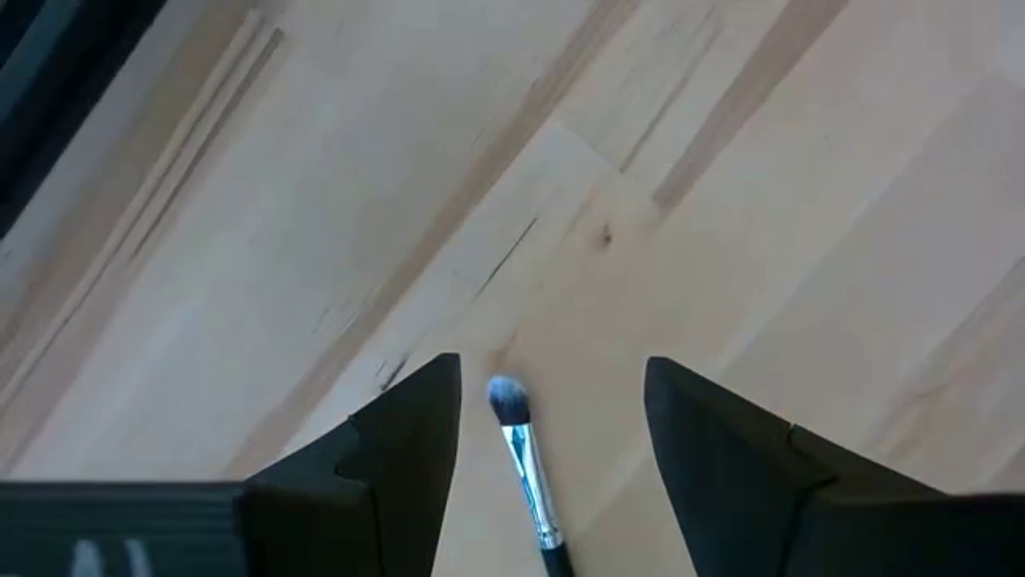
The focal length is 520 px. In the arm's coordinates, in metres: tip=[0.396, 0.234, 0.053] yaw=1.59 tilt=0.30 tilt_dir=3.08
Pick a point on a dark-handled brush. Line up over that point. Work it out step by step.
Dark-handled brush: at (519, 449)
Spot straight below the gripper: (550, 356)
Gap right in the picture ≈ -0.009 m
Gap up in the picture ≈ -0.027 m
Picture right, in the arm's axes = (cos(yaw), sin(yaw)) = (cos(1.59), sin(1.59)) = (-0.019, 1.000)
Picture up, in the arm's axes = (-sin(yaw), cos(yaw)) = (-1.000, -0.019)
Move = gap right × picture right + gap up × picture up = -0.009 × (-0.019, 1.000) + (-0.027) × (-1.000, -0.019) = (0.027, -0.008) m
Target = tip + move = (0.396, 0.234) + (0.027, -0.008) = (0.423, 0.226) m
Length of the move = √(0.027² + (-0.008)²) = 0.028 m
Lined up before the move (within 0.02 m)? 0.028 ≥ 0.02, so no
